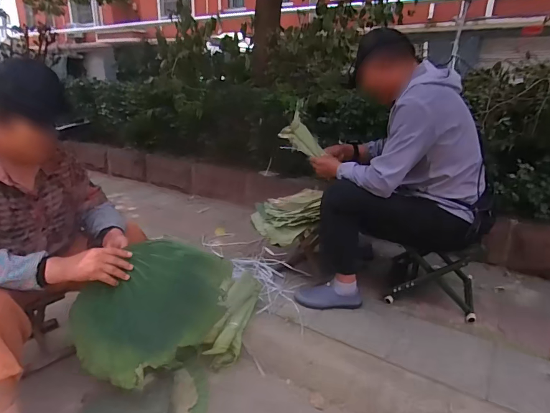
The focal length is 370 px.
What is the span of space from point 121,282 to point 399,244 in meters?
1.33

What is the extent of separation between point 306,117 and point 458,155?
95.5cm

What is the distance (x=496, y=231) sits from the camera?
1.72m

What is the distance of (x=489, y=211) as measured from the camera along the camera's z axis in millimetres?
1318

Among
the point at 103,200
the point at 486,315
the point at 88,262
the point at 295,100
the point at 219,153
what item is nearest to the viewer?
the point at 88,262

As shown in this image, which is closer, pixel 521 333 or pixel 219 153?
pixel 521 333

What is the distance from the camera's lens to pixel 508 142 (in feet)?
5.79

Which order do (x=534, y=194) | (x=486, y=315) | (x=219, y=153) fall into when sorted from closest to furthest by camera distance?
(x=486, y=315) < (x=534, y=194) < (x=219, y=153)

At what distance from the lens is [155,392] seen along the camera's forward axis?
1151 millimetres

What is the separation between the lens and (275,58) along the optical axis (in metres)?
2.68

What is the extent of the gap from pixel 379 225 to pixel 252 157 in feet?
3.21

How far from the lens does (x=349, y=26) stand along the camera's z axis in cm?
243.8

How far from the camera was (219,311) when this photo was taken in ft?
3.68

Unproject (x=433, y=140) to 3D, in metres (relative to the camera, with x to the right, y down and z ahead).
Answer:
(0.545, -0.228, 1.288)

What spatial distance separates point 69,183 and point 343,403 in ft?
3.61

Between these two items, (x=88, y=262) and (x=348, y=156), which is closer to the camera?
(x=88, y=262)

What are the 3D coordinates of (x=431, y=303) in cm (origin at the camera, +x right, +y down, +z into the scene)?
(63.0, 39.2, 150.8)

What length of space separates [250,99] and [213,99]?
0.768 ft

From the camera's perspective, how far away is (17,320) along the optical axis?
94.0cm

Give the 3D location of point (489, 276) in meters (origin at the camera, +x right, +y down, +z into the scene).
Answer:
(0.974, 0.318, 1.701)

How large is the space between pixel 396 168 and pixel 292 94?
112.6 cm

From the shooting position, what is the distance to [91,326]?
1060 mm

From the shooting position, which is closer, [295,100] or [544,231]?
[544,231]
